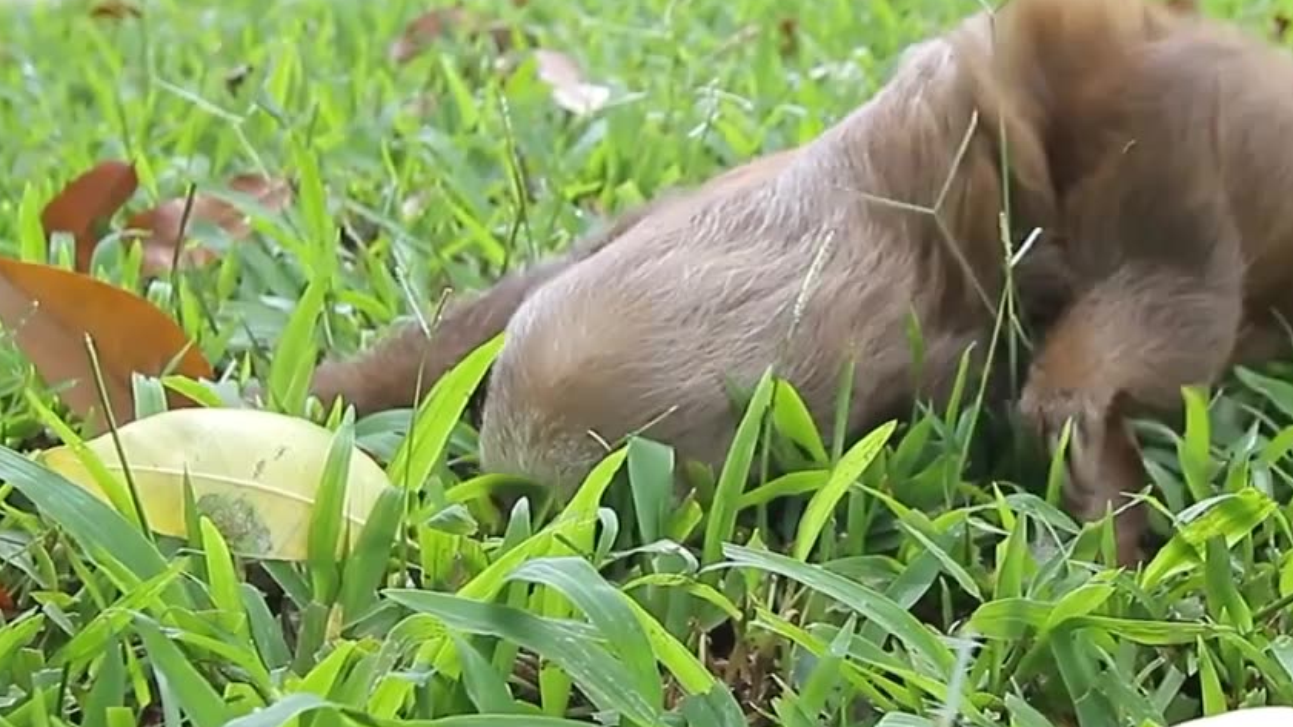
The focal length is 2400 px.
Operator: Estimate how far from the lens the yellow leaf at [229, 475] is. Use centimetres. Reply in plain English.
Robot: From the viewpoint of this photo, the yellow leaf at [229, 475] is 55 centimetres away.
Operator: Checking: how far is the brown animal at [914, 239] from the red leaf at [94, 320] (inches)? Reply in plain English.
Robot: distance from the brown animal at [914, 239] to the red leaf at [94, 320] is roughly 8 inches
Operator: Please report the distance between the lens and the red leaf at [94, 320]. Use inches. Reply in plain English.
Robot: The camera is separated from the red leaf at [94, 320] by 24 inches.
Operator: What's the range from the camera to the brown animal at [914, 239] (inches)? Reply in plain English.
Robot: The distance from the camera to the brown animal at [914, 239] is 24 inches.
